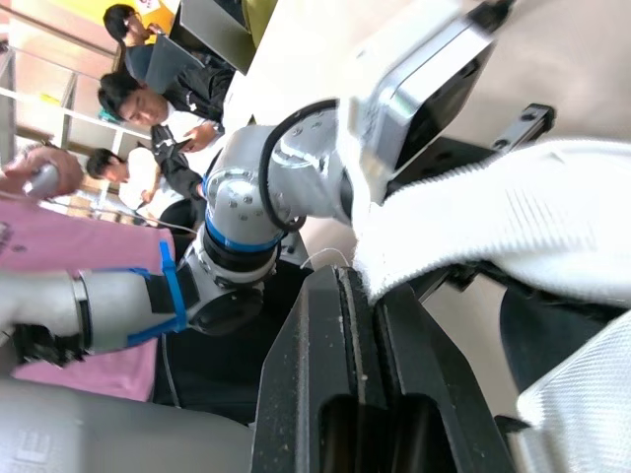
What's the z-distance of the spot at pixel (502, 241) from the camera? roughly 0.065 meters
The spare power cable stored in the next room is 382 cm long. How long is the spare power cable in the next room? The spare power cable is 382 cm long.
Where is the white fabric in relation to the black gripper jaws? The white fabric is at the tips of the black gripper jaws.
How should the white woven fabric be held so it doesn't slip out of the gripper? Firmly, between both jaws
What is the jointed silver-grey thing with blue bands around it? A robot arm
